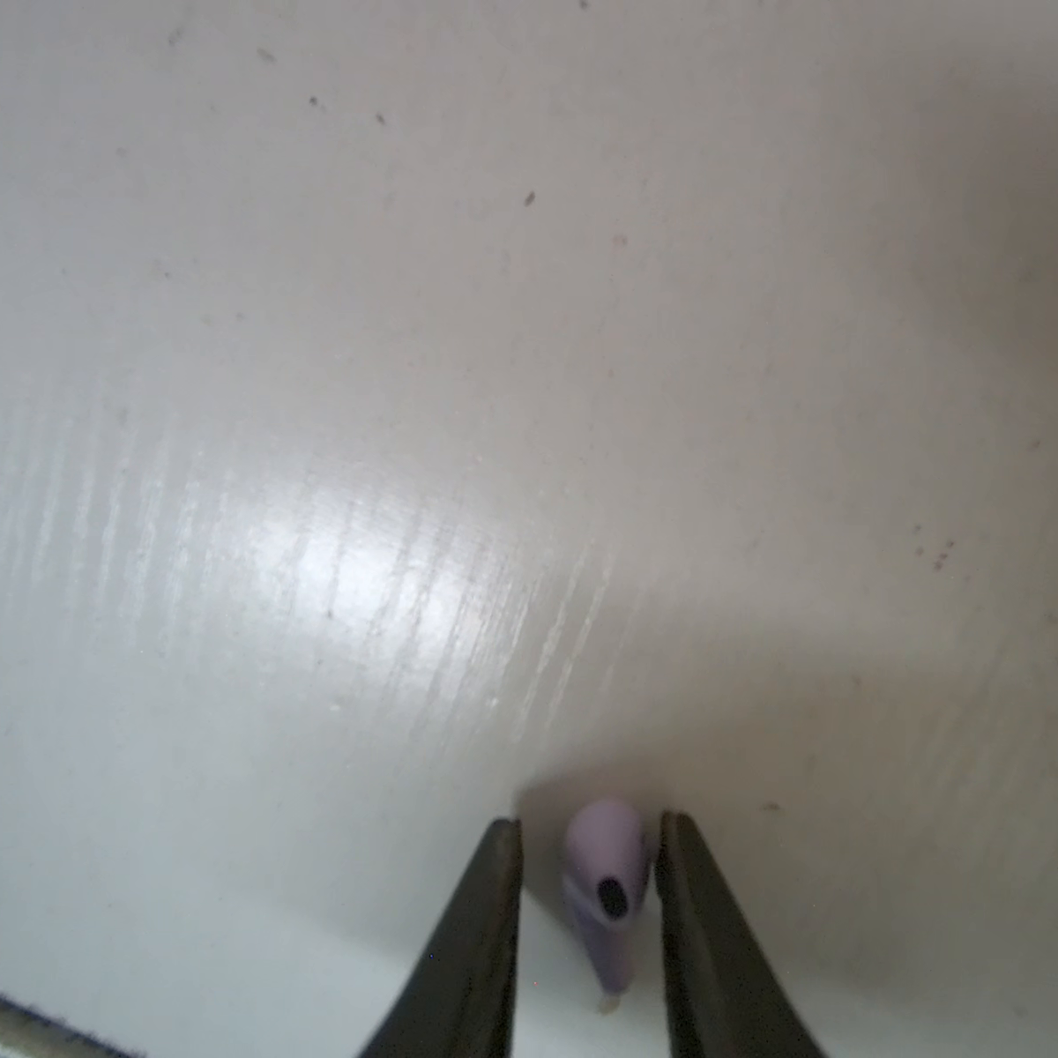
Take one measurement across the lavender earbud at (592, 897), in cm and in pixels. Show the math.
Physical size ≈ 1.3 cm
Opposite edges: (565, 897), (643, 897)
Apparent size = 643 - 565 = 78 px
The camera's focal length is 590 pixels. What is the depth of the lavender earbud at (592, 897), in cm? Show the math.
Depth = focal length * physical size / apparent size = 590 * 1.3 / 78 = 9.8 cm
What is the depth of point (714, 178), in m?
0.08
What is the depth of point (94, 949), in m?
0.11
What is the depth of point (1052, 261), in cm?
8.1
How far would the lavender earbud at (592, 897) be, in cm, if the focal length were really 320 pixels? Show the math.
Depth = focal length * physical size / apparent size = 320 * 1.3 / 78 = 5.3 cm
